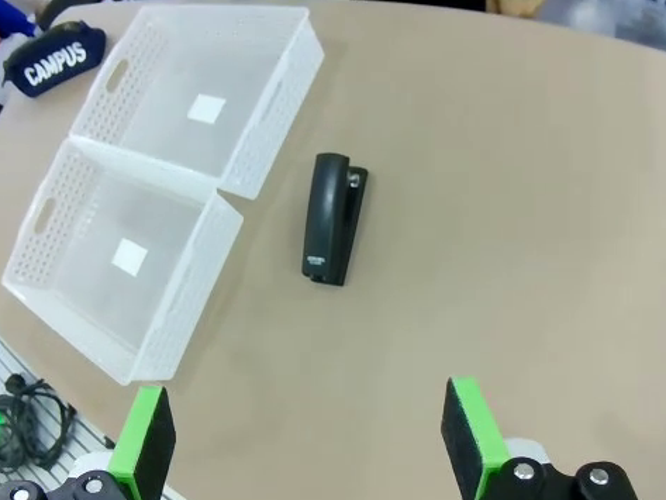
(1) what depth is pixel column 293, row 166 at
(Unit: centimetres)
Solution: Maybe 53.9 centimetres.
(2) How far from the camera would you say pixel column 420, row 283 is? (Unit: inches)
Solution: Depth: 17.7 inches.
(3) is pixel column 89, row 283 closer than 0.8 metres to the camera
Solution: Yes.
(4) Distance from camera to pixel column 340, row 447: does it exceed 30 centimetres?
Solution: Yes.
